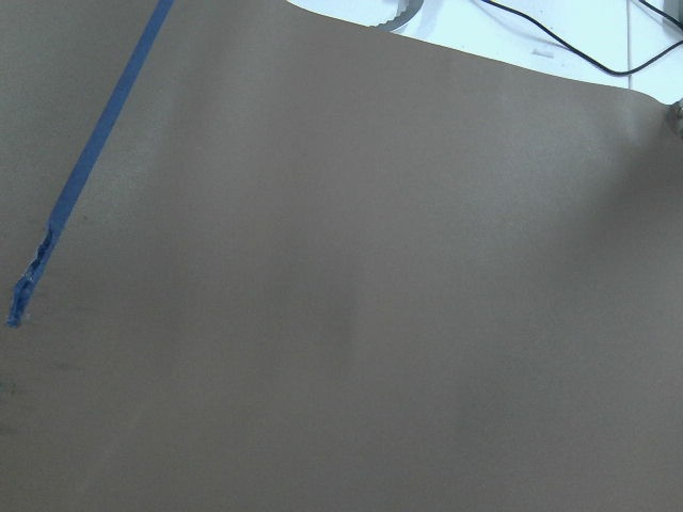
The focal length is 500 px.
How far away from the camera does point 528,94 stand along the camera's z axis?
349mm

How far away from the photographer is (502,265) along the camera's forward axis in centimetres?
29.9

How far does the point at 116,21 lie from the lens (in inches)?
13.02

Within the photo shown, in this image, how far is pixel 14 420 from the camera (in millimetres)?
238

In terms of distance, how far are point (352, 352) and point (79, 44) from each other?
0.867 ft

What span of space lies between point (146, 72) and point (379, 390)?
24.6 cm

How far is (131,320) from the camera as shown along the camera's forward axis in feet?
0.858

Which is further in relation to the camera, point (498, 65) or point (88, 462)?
point (498, 65)

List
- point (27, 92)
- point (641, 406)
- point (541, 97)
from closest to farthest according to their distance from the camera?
point (641, 406), point (27, 92), point (541, 97)

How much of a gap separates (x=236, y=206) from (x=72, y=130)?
11.0 centimetres

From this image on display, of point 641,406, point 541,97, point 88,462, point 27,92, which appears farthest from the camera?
point 541,97

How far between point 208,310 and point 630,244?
0.858ft

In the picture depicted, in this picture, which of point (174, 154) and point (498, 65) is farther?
point (498, 65)

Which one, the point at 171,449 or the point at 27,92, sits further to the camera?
the point at 27,92

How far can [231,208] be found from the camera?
0.291m

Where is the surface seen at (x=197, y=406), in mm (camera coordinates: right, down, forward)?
(-73, 75, 250)

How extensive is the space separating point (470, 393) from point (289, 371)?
0.098 metres

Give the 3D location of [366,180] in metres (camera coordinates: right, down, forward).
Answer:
(0.015, -0.049, 0.309)

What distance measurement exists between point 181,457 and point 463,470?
0.141 m

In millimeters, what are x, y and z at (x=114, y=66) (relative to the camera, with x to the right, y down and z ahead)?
(-146, -123, 318)

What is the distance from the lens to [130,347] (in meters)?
0.256

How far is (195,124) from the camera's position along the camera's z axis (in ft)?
1.014

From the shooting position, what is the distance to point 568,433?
10.50 inches
